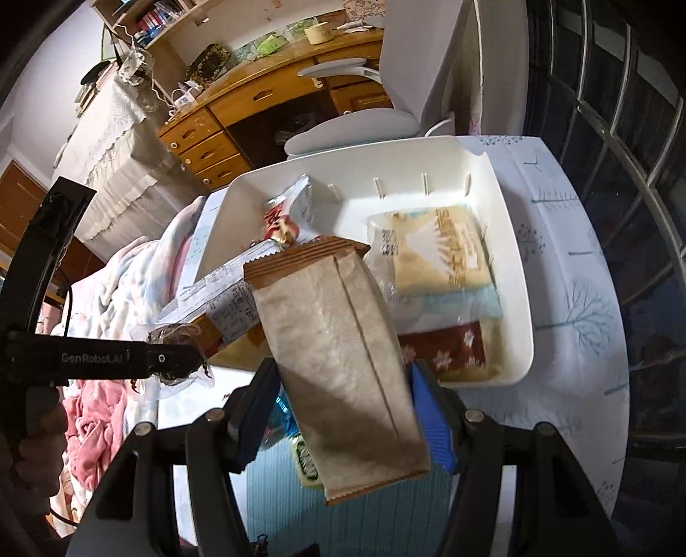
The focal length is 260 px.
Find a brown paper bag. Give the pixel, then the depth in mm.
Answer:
[343, 351], 109 mm

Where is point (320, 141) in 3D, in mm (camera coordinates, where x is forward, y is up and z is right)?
(374, 250, -39)

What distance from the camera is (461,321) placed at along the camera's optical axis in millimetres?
197

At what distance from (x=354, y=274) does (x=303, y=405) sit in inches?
2.43

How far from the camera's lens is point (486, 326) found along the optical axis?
195 millimetres

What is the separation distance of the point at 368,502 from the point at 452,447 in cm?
21.6

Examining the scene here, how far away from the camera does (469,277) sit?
8.55 inches

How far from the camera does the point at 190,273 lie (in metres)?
0.403

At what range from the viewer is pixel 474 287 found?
21.9 centimetres

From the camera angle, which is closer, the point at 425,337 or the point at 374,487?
the point at 374,487

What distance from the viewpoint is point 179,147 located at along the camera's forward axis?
93.4cm

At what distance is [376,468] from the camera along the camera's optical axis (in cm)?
9.6

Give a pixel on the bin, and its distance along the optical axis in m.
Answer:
(510, 266), 0.179 m

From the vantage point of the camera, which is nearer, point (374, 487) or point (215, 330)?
point (374, 487)

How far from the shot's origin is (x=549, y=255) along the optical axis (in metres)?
0.234

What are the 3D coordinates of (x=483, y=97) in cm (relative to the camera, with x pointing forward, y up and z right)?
(31.4, 34.6, 24.4)

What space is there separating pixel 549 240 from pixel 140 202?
5.711 ft

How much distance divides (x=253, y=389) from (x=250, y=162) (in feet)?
4.274

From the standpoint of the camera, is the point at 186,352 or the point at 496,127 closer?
the point at 186,352
